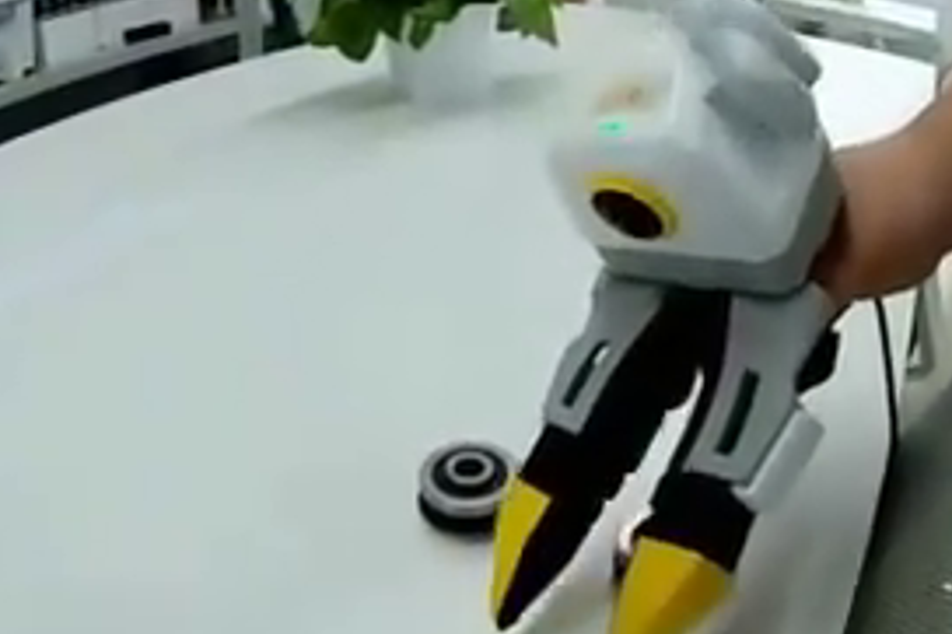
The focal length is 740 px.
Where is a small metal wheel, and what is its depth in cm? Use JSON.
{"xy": [463, 481], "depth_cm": 29.0}
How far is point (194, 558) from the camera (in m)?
0.273
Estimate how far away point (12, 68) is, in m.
1.691
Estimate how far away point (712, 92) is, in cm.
18.8
